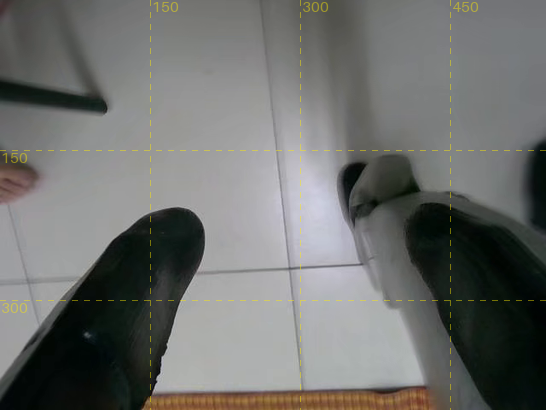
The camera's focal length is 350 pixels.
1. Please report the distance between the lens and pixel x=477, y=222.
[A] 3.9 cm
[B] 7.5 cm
[B]
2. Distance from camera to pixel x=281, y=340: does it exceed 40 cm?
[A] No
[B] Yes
[B]
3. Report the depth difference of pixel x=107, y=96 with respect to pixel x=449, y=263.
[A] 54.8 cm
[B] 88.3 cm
[A]
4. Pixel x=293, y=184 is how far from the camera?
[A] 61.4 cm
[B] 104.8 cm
[A]
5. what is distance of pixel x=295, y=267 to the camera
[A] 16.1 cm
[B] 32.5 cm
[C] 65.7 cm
[C]
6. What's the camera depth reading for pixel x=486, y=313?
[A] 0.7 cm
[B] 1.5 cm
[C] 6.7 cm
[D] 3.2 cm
[C]
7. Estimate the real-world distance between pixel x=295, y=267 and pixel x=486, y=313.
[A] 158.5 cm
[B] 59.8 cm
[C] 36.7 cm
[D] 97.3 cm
[B]
